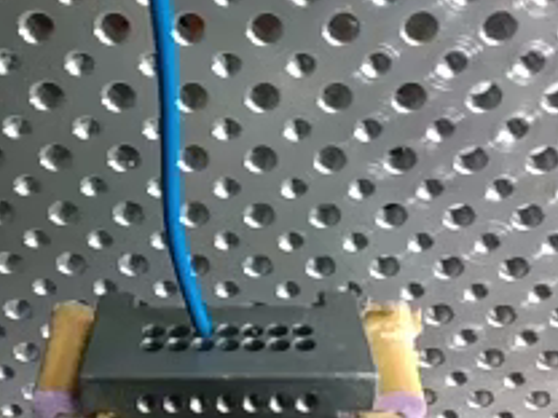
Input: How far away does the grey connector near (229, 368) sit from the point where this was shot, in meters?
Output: Around 0.111 m.
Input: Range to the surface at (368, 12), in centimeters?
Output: Around 21.0 cm.
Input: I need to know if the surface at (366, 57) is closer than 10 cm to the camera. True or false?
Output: False.
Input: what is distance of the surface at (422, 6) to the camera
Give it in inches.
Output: Around 8.3 in.
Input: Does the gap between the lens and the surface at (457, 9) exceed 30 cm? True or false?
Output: False.
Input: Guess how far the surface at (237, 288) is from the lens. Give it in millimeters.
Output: Around 265 mm.
